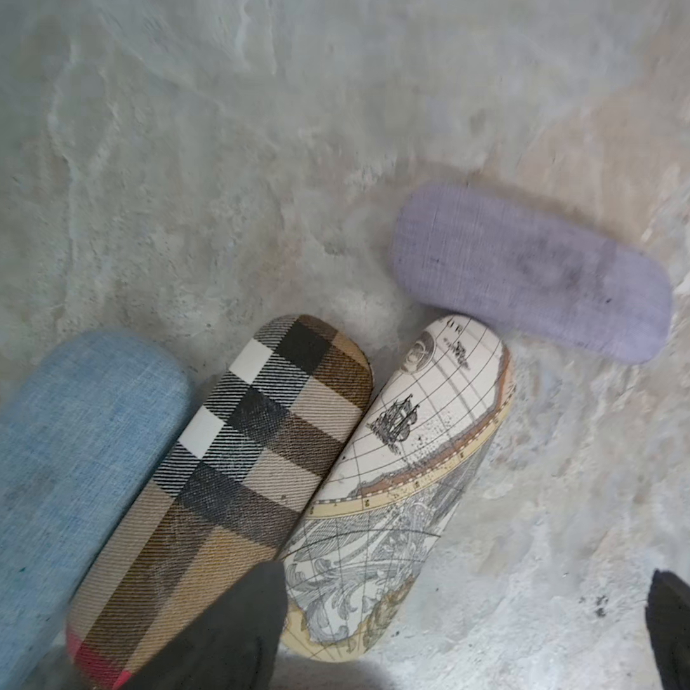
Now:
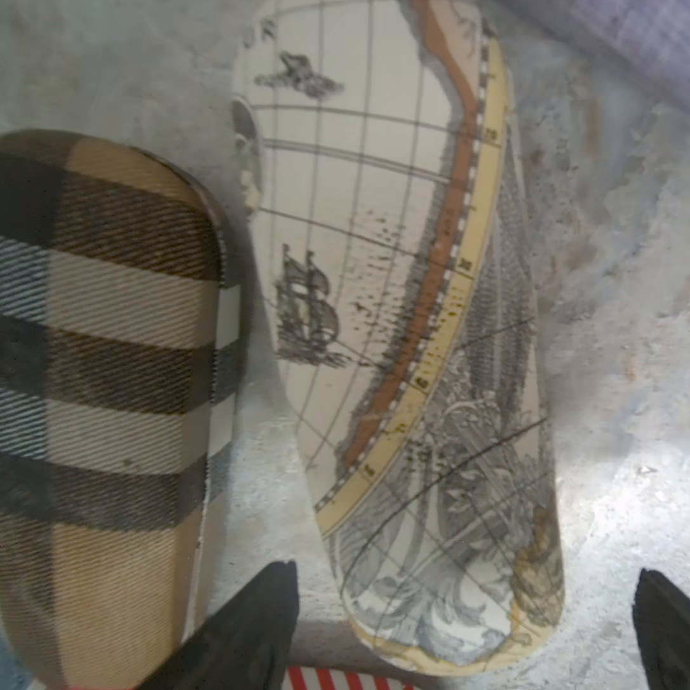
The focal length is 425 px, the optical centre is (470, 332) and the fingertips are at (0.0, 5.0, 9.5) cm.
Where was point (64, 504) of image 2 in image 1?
[232, 513]
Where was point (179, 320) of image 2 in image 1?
[347, 426]
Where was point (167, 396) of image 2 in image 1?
[322, 465]
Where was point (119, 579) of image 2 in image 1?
[229, 577]
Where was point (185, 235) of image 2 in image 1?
[366, 388]
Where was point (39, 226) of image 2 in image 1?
[310, 364]
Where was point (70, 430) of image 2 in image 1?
[266, 469]
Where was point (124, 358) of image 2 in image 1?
[314, 438]
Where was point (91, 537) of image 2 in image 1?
[232, 541]
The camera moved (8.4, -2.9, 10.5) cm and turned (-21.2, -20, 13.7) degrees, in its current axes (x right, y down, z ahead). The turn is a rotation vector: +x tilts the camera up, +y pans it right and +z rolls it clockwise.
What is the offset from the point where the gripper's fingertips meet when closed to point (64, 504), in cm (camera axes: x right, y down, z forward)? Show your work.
Match in image 1: (232, 513)
Lens distortion: small
Corrected for the turn = (232, 513) rotated by (21.2, 20, -13.7) degrees = (435, 362)
Parallax in x = 435 − 64 = 371 px
Pixels from centre = 435 − 470 = -35 px
Depth = (focal length × move right − pixels from centre × move ahead) ÷ parallax = (425 × 8.4 − (-35) × 10.5) ÷ 371 = (3570 − (-367.5)) ÷ 371 = 3937.5 ÷ 371 = 10.6 cm
Right of the camera ≈ -10.2 cm
Down from the camera ≈ 4.0 cm
From the fingertips = (right, down, depth) − fingertips = (-10.2, 4.0, 10.6) − (0.0, 5.0, 9.5) = (-10.2, -1.0, 1.1) cm
If I closed now, would that point be between the fingertips? no
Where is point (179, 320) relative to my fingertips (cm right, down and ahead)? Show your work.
Match in image 1: (347, 426)
Lens distortion: small
Corrected for the turn = (347, 426) rotated by (21.2, 20, -13.7) degrees = (505, 274)
Parallax in x = 505 − 179 = 326 px
Pixels from centre = 505 − 470 = 35 px
Depth = (focal length × move right − pixels from centre × move ahead) ÷ parallax = (425 × 8.4 − 35 × 10.5) ÷ 326 = (3570 − 367.5) ÷ 326 = 3202.5 ÷ 326 = 9.8 cm
Right of the camera = (x − centre x) × depth ÷ focal length = (179 − 470) × 9.8 ÷ 425 = -6.7 cm
Down from the camera = (y − centre y) × depth ÷ focal length = (320 − 332) × 9.8 ÷ 425 = -0.3 cm
From the fingertips = (right, down, depth) − fingertips = (-6.7, -0.3, 9.8) − (0.0, 5.0, 9.5) = (-6.7, -5.3, 0.3) cm
If I closed now, would that point be between the fingertips? no
